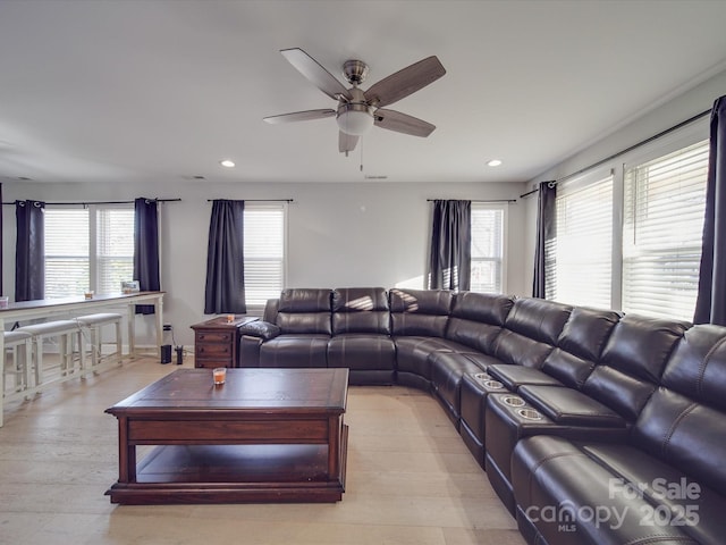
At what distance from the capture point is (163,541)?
1.41 m

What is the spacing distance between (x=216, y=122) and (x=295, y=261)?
2263 millimetres

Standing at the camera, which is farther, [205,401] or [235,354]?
[235,354]

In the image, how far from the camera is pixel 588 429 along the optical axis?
145cm

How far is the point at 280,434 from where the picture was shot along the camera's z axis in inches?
66.4

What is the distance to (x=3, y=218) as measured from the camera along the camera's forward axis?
4.47 m

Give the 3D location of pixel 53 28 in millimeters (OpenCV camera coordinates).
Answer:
(-1654, -1302, 1568)

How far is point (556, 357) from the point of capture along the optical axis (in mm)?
2129

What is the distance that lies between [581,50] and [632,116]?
1.23 m

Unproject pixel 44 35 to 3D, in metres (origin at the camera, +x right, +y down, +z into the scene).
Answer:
(-1.75, -1.30, 1.61)

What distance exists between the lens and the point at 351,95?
168cm

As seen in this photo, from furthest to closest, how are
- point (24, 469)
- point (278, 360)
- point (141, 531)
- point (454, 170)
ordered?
point (454, 170), point (278, 360), point (24, 469), point (141, 531)

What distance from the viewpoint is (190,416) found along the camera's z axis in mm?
1655

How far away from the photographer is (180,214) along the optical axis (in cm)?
452

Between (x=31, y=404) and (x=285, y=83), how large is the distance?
375 cm

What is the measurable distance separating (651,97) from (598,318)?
1722mm

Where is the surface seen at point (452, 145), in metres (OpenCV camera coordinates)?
(0.94, -1.33, 3.08)

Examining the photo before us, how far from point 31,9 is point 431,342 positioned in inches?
148

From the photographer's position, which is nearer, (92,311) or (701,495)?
(701,495)

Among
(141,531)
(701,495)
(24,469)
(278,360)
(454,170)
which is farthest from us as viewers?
(454,170)

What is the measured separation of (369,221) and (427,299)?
1.46 m

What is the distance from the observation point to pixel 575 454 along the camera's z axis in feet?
4.16

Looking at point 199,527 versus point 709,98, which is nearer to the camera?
point 199,527
